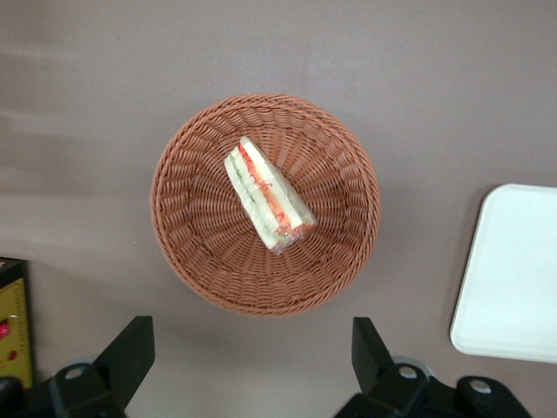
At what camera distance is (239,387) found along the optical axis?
56.3 cm

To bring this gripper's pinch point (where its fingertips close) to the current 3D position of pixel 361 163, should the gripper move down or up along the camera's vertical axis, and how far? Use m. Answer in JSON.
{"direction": "up", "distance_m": 0.112}

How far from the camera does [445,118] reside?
1.451ft

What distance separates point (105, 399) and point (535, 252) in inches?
22.40

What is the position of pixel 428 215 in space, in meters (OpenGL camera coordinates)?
(0.209, -0.003, -0.475)

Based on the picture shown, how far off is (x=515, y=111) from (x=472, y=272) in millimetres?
226

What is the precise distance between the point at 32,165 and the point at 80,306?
22.8cm

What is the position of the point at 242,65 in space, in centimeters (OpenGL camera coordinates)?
(-5.0, 19.2, -43.7)

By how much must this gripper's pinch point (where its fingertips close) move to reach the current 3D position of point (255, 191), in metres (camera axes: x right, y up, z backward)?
(-0.017, 0.078, -0.225)

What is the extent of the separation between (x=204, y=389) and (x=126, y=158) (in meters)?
0.396

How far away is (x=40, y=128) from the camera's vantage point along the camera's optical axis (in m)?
0.469

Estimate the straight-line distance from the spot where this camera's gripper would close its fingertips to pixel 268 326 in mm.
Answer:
389

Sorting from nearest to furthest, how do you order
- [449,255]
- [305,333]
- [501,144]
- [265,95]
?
[265,95] → [501,144] → [449,255] → [305,333]

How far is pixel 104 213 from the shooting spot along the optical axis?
0.497m

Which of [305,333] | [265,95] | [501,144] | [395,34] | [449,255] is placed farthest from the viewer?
[305,333]

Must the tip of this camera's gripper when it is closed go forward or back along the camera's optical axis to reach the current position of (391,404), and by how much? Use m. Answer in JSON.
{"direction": "back", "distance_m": 0.077}

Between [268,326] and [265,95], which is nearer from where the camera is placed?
[265,95]

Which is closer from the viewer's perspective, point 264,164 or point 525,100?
point 264,164

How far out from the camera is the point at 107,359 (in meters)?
0.113

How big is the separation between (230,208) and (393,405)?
0.404m

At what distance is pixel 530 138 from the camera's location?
444mm

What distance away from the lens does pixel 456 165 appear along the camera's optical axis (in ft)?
1.498

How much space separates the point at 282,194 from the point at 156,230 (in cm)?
18.7

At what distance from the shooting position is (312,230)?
47.0cm

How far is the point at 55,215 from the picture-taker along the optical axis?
1.642ft

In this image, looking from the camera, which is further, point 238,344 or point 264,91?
point 238,344

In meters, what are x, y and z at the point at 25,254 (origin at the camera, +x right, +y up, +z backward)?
(-0.395, -0.064, -0.519)
